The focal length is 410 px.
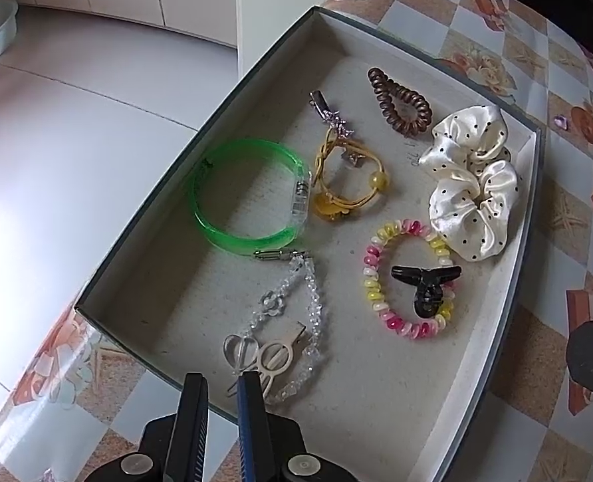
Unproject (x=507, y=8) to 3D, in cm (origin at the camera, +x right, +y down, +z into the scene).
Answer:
(29.3, -31.0, 43.0)

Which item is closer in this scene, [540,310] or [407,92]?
[540,310]

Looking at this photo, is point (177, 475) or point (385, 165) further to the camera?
point (385, 165)

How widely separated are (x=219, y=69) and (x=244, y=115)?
2.882 feet

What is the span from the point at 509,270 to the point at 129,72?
3.606 ft

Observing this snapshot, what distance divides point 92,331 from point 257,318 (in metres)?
0.098

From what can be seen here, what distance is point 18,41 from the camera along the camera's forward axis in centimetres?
107.9

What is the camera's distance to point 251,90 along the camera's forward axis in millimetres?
268

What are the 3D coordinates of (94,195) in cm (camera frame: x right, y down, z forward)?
(-46.8, -11.6, 87.2)

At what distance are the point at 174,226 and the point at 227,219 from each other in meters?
0.032

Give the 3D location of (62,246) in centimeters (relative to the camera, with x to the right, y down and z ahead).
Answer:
(-52.2, 0.4, 81.6)

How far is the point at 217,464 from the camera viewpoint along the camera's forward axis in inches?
7.74

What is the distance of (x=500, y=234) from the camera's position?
25.4 centimetres

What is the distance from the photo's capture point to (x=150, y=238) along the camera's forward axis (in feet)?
0.755

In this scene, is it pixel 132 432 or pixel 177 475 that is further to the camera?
pixel 132 432

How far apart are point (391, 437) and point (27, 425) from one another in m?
0.218

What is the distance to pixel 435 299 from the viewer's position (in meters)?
0.233

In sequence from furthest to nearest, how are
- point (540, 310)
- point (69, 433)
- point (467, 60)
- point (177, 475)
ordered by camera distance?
point (467, 60)
point (540, 310)
point (69, 433)
point (177, 475)

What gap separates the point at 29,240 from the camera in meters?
0.812

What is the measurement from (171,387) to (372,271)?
13.4 cm

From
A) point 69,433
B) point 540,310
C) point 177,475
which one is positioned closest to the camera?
point 177,475

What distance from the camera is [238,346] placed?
0.220 m

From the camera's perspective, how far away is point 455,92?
12.08 inches
